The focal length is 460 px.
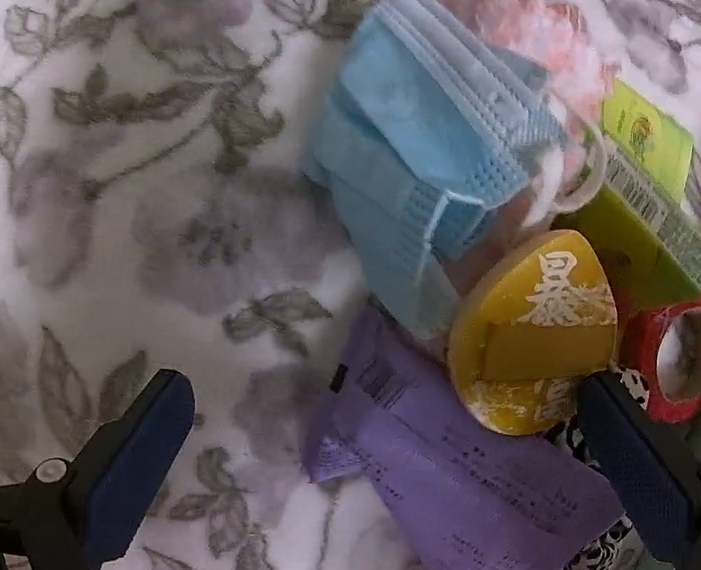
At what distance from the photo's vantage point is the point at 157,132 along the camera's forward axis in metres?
0.162

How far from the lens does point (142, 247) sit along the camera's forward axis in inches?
6.17

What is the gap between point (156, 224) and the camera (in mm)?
158

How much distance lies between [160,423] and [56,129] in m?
0.145

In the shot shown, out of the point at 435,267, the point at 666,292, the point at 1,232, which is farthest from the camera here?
the point at 1,232

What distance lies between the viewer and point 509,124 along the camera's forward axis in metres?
0.097

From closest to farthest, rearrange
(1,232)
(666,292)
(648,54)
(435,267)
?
(435,267), (666,292), (1,232), (648,54)

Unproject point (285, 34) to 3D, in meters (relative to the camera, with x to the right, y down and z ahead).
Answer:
(-0.029, -0.104, 0.169)

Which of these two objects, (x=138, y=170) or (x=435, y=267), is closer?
(x=435, y=267)

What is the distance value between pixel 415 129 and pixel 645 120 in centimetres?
11.1

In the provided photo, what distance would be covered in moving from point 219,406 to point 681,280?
162 mm

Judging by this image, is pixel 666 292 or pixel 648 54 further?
pixel 648 54

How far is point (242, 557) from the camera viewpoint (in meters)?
0.145

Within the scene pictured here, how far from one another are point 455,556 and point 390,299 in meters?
0.075

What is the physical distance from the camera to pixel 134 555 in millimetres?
143

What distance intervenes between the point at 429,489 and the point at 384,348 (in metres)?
0.043

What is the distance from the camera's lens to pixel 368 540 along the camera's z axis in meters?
0.148

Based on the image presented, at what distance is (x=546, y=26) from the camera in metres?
0.104

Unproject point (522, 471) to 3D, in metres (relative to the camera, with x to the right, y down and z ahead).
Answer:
(0.043, 0.049, 0.104)

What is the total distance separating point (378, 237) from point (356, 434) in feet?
0.178

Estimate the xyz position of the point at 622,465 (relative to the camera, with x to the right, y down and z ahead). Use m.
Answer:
(0.058, 0.041, 0.081)

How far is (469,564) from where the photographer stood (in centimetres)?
10.7

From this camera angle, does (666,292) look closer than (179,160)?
Yes
